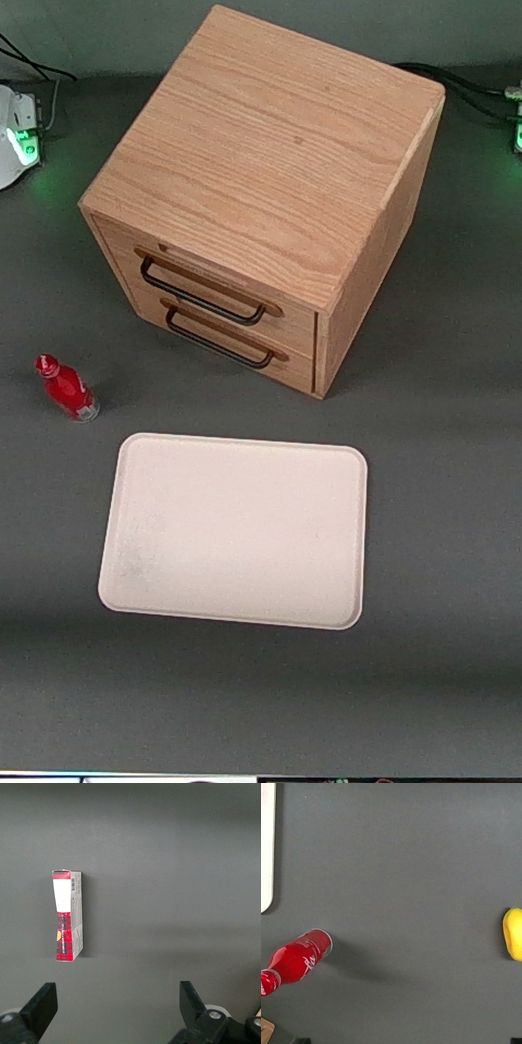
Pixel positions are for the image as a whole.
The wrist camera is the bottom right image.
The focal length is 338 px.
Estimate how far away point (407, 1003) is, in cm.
58.4
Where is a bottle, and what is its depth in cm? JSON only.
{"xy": [291, 963], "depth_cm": 43.5}
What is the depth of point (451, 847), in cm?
52.5
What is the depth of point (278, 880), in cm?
54.0
